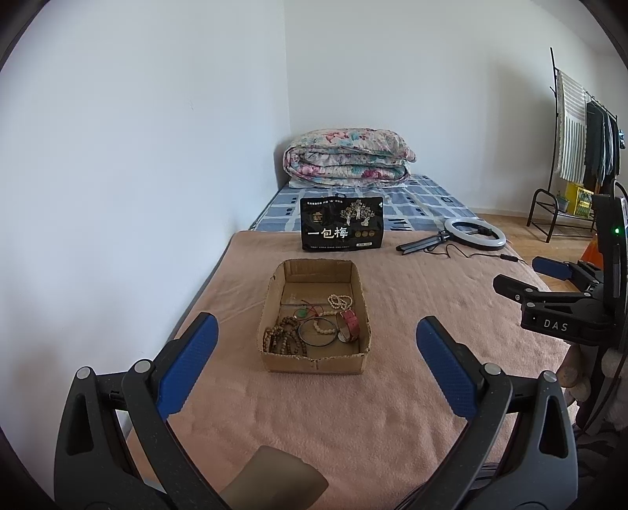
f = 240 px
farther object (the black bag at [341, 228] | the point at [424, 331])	black bag at [341, 228]
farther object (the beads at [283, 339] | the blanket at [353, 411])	beads
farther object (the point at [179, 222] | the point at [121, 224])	point at [179, 222]
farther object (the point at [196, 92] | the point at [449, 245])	point at [449, 245]
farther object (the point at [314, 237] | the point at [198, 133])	point at [314, 237]
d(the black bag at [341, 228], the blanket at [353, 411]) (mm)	475
